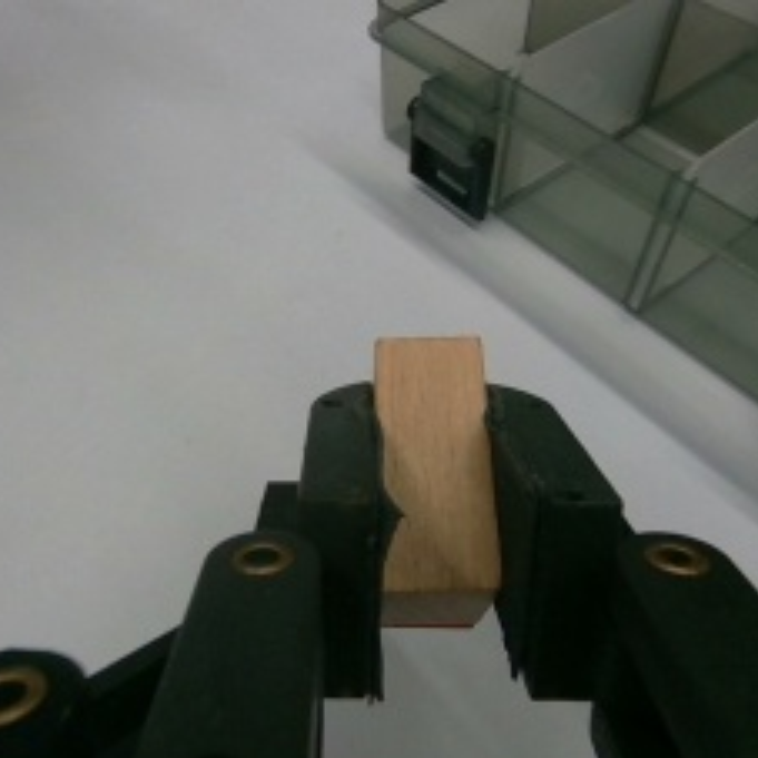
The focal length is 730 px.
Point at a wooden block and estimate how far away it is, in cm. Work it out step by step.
Location: (429, 382)
Edge pixels: (430, 340), (444, 627)
Size in the image = √((444 - 430)² + (627 - 340)²) = 287 px
True size ≈ 3.6 cm
Depth = focal length × true size / size in the image = 730 × 3.6 / 287 = 9.2 cm
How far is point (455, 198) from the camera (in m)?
0.20
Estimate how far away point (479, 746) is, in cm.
12.4
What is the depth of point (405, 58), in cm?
18.6
